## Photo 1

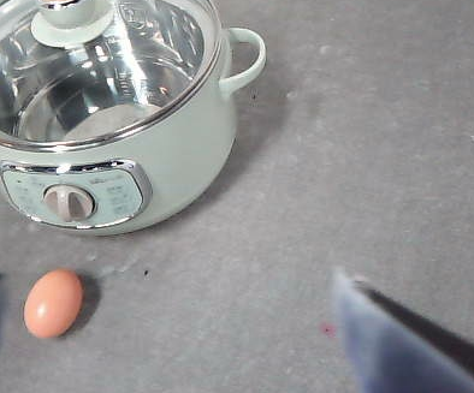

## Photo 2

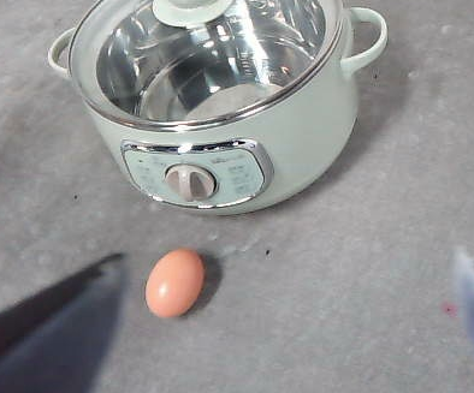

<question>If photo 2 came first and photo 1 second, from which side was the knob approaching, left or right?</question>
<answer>Right</answer>
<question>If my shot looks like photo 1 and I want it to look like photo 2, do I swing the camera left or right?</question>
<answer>Left</answer>
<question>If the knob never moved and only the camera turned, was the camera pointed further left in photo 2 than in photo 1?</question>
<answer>Yes</answer>
